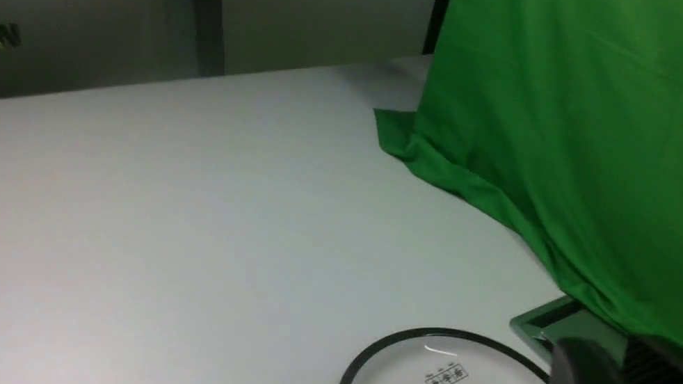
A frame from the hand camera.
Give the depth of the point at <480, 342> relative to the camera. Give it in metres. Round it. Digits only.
0.53

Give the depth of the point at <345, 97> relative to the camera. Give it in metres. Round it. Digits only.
0.93

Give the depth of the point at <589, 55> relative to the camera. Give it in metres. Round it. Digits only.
0.60

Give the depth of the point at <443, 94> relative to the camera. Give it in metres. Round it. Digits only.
0.78

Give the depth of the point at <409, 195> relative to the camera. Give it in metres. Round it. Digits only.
0.73

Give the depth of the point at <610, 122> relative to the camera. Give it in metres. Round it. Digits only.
0.59

